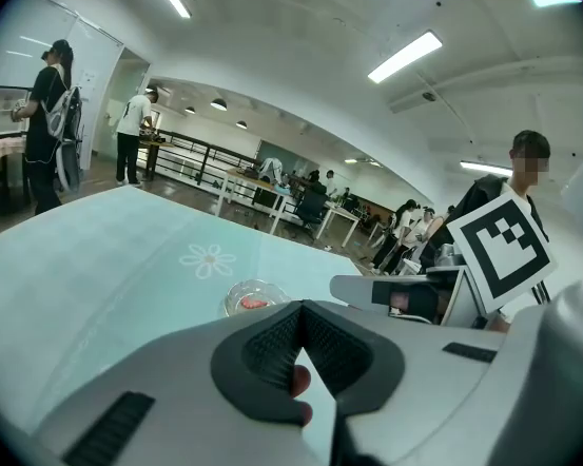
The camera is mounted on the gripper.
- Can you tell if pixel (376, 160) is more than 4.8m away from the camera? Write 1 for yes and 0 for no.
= 0
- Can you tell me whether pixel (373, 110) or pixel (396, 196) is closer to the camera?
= pixel (373, 110)
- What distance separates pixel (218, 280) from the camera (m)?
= 0.36
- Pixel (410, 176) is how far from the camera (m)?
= 3.31
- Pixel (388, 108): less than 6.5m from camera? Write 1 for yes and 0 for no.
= 1
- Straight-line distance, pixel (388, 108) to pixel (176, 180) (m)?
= 4.88
